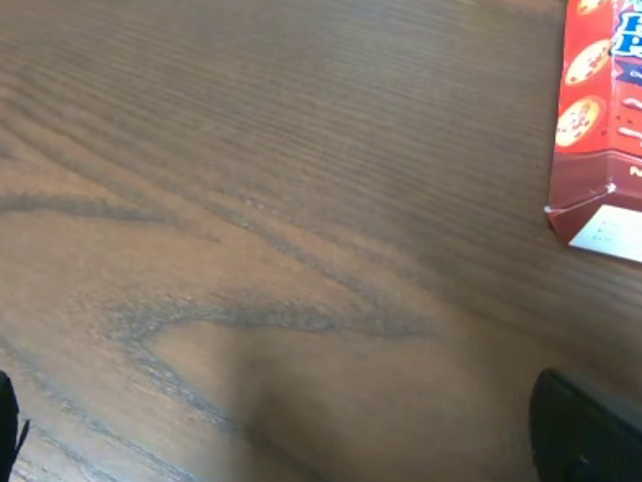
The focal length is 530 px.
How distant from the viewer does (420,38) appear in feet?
0.884

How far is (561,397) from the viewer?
91 millimetres

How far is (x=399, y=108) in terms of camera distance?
0.810ft

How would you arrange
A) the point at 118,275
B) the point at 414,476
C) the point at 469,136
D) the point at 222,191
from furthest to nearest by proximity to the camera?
the point at 469,136 > the point at 222,191 > the point at 118,275 > the point at 414,476

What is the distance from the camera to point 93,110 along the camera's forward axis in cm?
23.7

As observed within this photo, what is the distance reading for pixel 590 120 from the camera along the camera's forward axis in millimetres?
204

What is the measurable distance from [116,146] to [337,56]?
0.116 m

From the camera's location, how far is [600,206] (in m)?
0.190

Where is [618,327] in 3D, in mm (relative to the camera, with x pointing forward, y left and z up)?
(204, -107, -31)

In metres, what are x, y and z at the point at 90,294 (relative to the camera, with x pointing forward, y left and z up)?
(0.196, 0.088, -0.021)

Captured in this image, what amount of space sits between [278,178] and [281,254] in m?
0.036

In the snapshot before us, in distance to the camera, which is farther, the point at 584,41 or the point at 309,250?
the point at 584,41

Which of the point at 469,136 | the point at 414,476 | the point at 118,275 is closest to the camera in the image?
the point at 414,476

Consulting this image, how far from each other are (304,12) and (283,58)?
35 mm

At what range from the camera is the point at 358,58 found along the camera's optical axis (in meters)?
0.261

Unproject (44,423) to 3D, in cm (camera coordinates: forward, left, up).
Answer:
(17.4, 9.4, -6.3)

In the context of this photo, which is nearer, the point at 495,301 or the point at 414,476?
the point at 414,476

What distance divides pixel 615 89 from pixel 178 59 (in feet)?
0.619

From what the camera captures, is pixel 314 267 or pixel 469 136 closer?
pixel 314 267

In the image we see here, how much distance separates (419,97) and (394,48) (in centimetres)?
3.3

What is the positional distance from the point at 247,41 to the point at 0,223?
145 mm

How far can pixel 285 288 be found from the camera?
0.665ft

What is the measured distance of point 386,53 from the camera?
0.264 m
